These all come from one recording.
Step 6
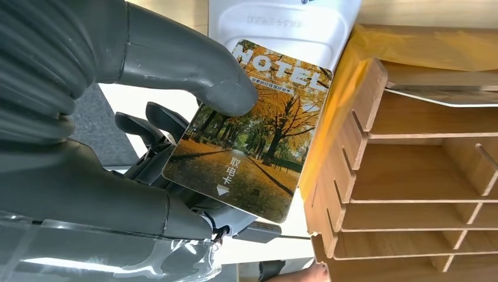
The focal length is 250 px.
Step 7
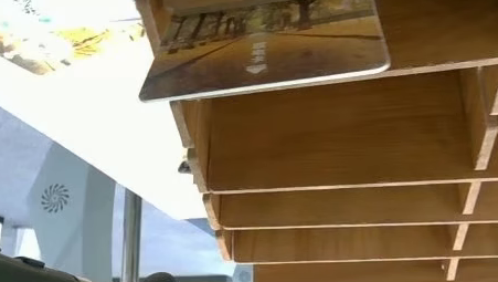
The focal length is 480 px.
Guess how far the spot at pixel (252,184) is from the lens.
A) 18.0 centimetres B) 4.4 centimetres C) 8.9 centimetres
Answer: A
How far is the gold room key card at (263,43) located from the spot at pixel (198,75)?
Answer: 1.7 centimetres
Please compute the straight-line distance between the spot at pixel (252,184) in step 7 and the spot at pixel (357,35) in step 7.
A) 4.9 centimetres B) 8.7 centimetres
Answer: B
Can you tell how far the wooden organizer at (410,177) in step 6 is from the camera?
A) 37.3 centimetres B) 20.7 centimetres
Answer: B
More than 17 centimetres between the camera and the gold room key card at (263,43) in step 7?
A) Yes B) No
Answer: B
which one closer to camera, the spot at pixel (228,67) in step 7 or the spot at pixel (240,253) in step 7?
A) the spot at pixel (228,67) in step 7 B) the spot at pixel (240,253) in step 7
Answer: A
